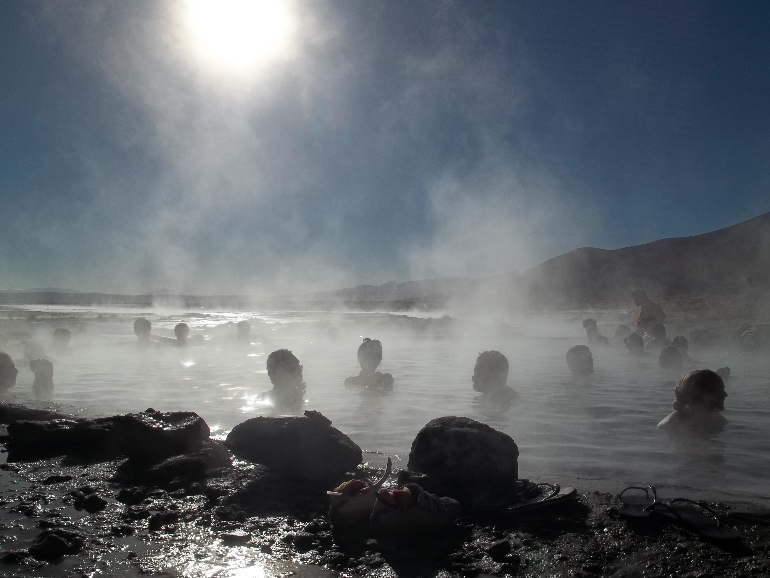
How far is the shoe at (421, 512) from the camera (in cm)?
204.0
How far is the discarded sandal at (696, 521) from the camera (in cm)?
197.5
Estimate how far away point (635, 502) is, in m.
2.079
